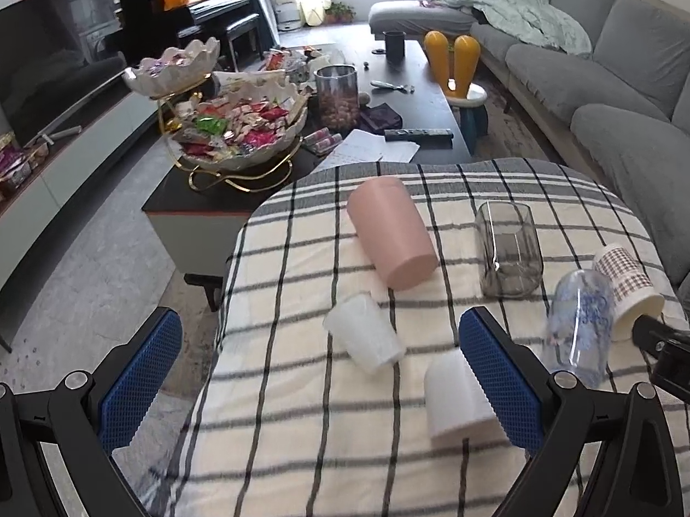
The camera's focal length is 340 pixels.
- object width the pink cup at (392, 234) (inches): 3
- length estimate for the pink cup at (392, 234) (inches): 5
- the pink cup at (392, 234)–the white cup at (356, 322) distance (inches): 4
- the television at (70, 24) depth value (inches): 51
